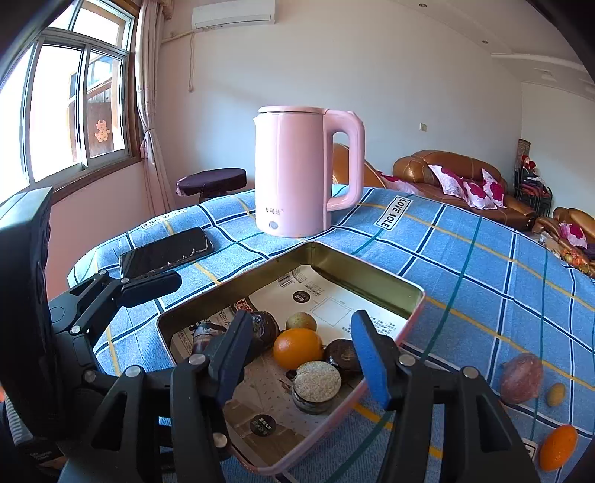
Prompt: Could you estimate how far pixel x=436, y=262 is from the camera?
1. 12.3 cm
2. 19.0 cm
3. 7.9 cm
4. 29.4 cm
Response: 4

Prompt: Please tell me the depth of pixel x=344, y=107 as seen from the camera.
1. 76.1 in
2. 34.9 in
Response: 1

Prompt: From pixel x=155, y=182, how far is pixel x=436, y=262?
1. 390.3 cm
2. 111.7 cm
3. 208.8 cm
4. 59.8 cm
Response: 3

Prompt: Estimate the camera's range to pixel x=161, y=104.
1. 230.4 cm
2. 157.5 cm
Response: 2

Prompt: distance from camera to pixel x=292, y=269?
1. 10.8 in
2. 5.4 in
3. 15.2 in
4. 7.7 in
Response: 1

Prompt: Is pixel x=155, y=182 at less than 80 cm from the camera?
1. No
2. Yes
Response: 1

